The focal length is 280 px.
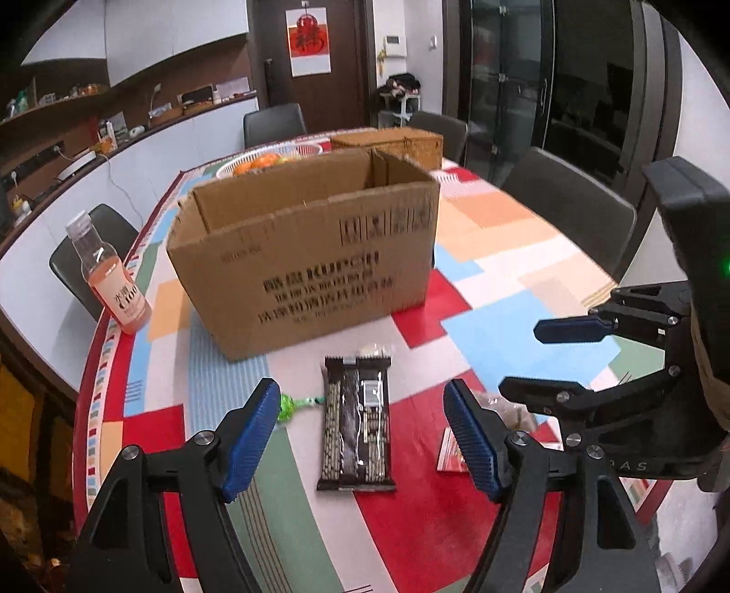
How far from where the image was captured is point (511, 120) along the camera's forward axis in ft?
3.952

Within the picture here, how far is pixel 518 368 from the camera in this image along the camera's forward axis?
259mm

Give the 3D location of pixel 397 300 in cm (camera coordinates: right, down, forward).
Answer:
(3.8, -1.0, 29.8)

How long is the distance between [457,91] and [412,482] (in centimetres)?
216.1

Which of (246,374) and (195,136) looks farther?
(195,136)

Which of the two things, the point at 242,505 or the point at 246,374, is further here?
the point at 246,374

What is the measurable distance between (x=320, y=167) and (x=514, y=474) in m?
0.338

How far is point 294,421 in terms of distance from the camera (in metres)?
0.237

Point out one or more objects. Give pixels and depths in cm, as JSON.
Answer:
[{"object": "patchwork tablecloth", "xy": [502, 283], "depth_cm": 34.6}, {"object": "dark bar", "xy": [358, 424], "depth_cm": 21.7}, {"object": "open box", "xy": [300, 260], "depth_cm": 21.9}]

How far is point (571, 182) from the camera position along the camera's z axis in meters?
0.479

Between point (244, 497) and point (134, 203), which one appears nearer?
point (244, 497)

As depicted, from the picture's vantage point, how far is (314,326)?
28.2 centimetres

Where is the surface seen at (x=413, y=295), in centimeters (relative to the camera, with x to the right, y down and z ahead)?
(5.6, -1.6, 30.2)

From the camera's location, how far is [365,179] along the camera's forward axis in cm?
33.3

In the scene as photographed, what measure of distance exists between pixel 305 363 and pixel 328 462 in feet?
0.361

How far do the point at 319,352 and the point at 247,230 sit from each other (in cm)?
14.9

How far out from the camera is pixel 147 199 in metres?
1.350

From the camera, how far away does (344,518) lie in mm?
177
